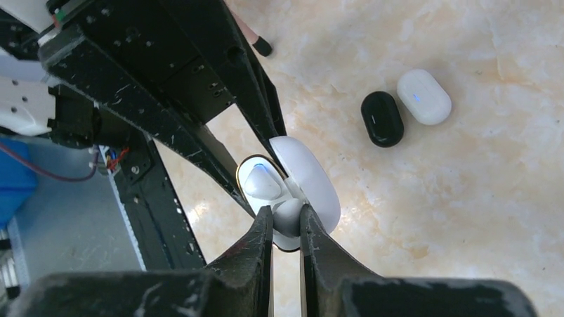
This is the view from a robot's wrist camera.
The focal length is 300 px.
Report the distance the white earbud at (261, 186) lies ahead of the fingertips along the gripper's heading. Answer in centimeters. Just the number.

0.9

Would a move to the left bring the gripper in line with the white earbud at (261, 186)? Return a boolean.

true

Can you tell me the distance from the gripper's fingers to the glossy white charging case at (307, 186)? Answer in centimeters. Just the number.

2.0

